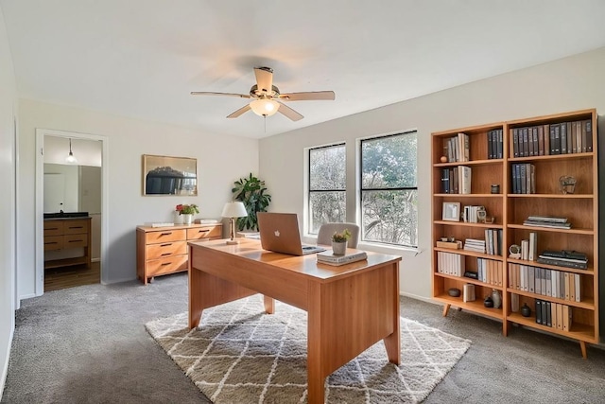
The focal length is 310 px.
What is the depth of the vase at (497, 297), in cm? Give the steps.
Opposite edges: (495, 289), (498, 308)
Real span ≈ 17.7 cm
Span in pixels = √((498 − 495)² + (308 − 289)²) = 19 px
Distance from the camera = focal length × real span ÷ span in pixels = 310 × 17.7 ÷ 19 = 288.8 cm
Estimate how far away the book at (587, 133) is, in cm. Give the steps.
Opposite edges: (587, 119), (587, 152)
Real span ≈ 23.8 cm
Span in pixels = 152 − 119 = 33 px
Distance from the camera = focal length × real span ÷ span in pixels = 310 × 23.8 ÷ 33 = 223.6 cm
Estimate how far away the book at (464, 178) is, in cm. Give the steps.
Opposite edges: (464, 165), (464, 194)
Real span ≈ 27.1 cm
Span in pixels = 194 − 165 = 29 px
Distance from the camera = focal length × real span ÷ span in pixels = 310 × 27.1 ÷ 29 = 289.7 cm
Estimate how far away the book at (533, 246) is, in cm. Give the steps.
Opposite edges: (533, 232), (532, 261)
Real span ≈ 23.8 cm
Span in pixels = √((533 − 532)² + (261 − 232)²) = 29 px
Distance from the camera = focal length × real span ÷ span in pixels = 310 × 23.8 ÷ 29 = 254.4 cm
